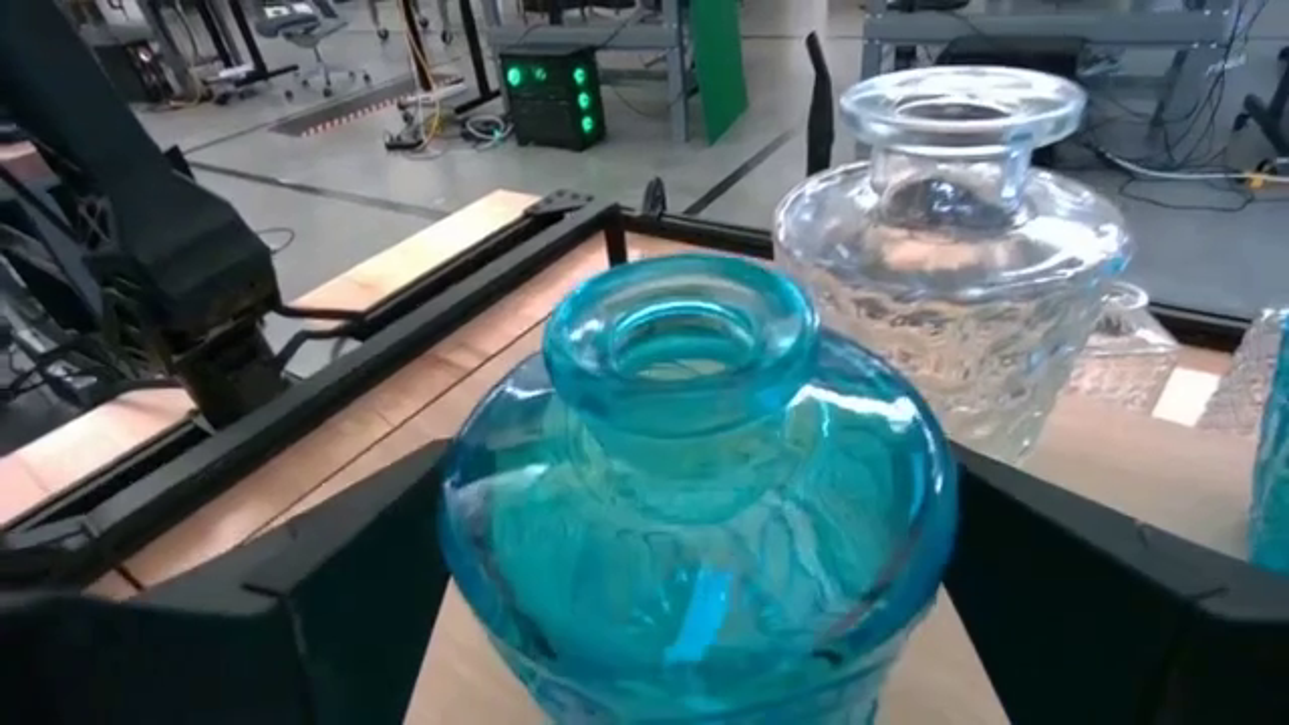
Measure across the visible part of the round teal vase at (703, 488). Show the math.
Real size ≈ 6.7 cm
Edge pixels: (444, 488), (957, 488)
Apparent size = 957 − 444 = 513 px
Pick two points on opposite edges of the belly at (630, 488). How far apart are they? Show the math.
Real size ≈ 6.7 cm
Edge pixels: (442, 488), (957, 488)
Apparent size = 957 − 442 = 515 px
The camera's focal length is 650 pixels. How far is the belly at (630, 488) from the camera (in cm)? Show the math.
Depth = focal length × real size ÷ apparent size = 650 × 6.7 ÷ 515 = 8.5 cm
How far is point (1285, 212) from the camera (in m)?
2.147
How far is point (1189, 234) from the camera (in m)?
2.122
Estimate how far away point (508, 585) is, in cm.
7.6
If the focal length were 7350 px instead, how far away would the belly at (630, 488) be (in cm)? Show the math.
Depth = focal length × real size ÷ apparent size = 7350 × 6.7 ÷ 515 = 95.6 cm
